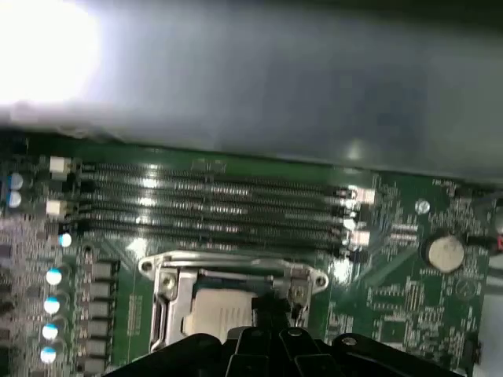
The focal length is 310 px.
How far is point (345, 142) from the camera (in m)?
0.17
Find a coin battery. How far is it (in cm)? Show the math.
Location: (446, 251)
Edges: (431, 239), (459, 267)
Span in the image = √((459 - 431)² + (267 - 239)²) = 40 px
Real span ≈ 2.2 cm
Depth = focal length · real span / span in the image = 310 · 2.2 / 40 = 17.1 cm
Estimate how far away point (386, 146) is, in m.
0.17
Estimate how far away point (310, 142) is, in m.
0.18
